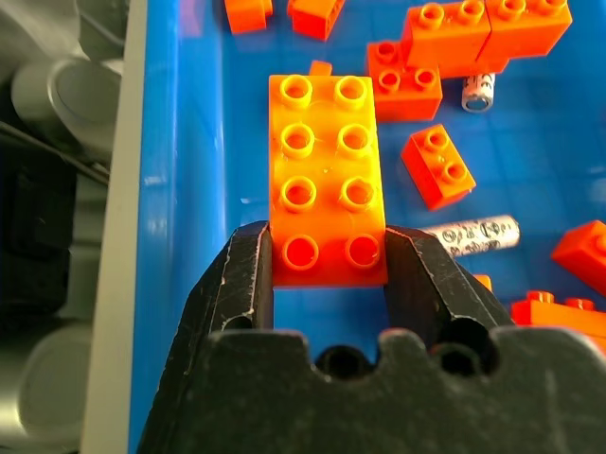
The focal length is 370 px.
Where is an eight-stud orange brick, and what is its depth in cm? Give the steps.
Location: (327, 181)
Endpoints: (270, 179), (380, 175)
Span in pixels = √((380 − 270)² + (179 − 175)²) = 110 px
Real span ≈ 3.0 cm
Distance = focal length × real span / span in pixels = 370 × 3.0 / 110 = 10.1 cm
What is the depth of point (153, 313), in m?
0.10
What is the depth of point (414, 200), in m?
0.17
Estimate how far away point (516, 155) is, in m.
0.18
